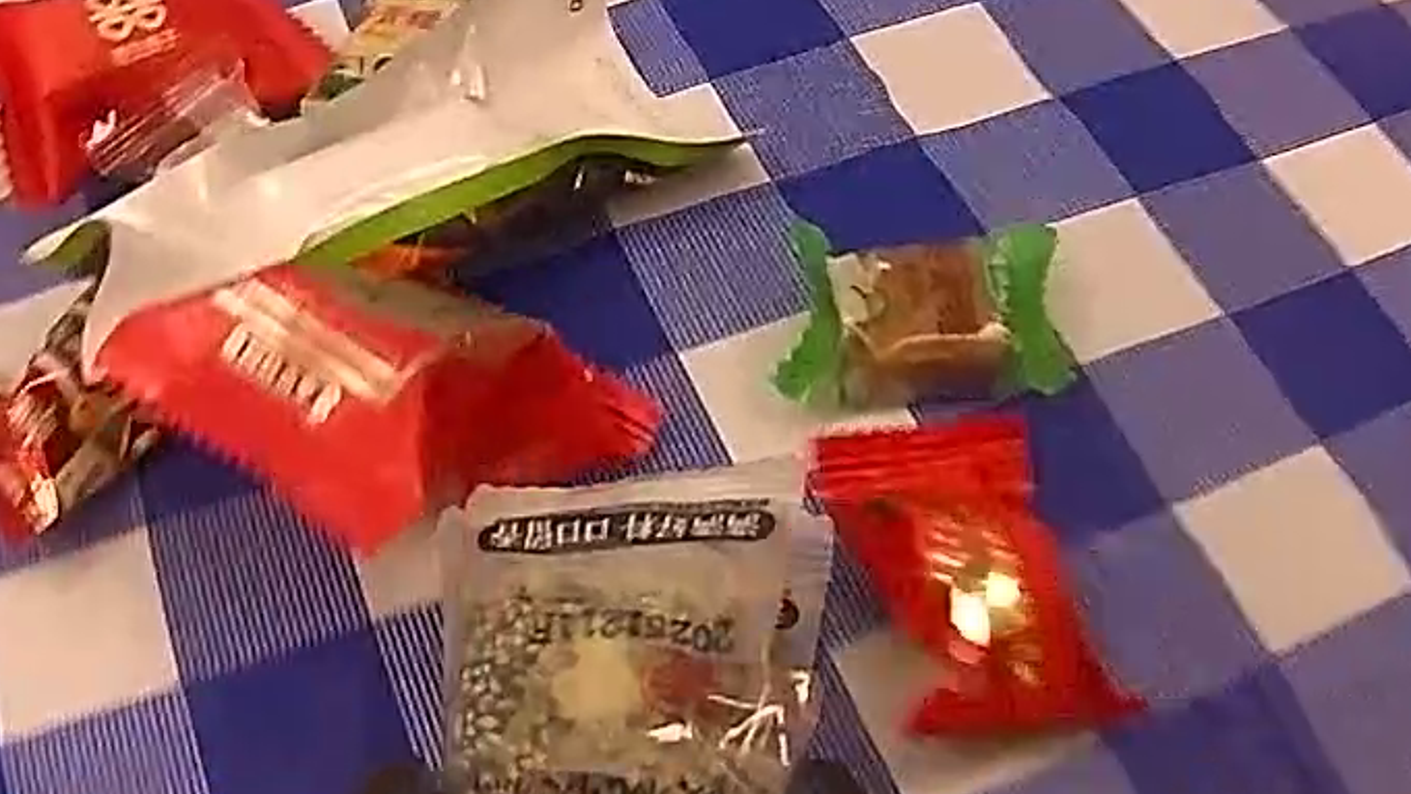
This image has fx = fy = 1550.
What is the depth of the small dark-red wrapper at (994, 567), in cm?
19.6
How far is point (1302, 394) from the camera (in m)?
0.220
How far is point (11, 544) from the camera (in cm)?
21.8
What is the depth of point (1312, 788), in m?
0.184
